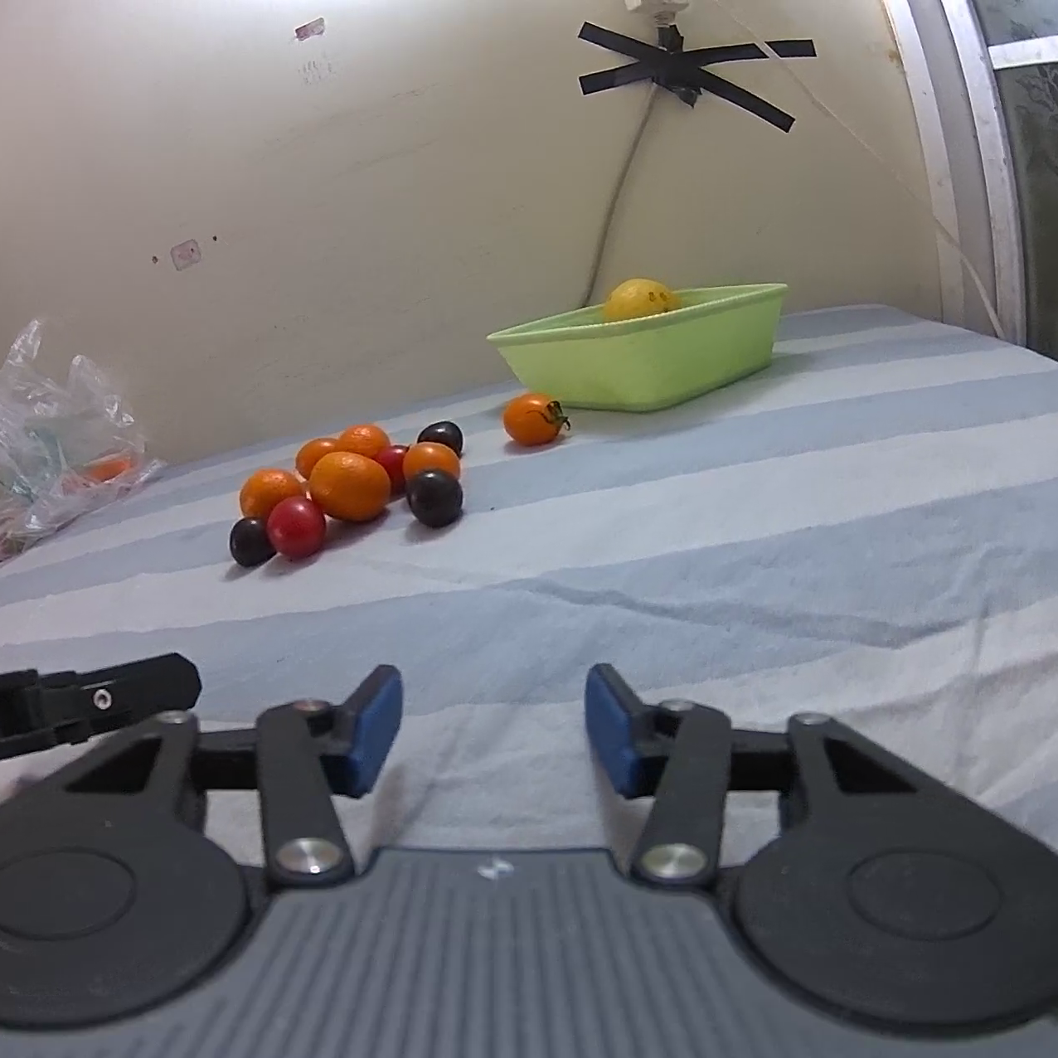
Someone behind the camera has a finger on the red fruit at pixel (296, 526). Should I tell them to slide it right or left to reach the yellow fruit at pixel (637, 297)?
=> right
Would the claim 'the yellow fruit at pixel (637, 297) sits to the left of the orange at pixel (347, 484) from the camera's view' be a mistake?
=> yes
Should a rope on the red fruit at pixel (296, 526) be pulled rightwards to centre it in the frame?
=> yes
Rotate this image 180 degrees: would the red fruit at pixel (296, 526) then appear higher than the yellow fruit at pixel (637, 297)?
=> yes
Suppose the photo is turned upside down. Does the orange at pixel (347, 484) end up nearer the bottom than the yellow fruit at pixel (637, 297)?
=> no
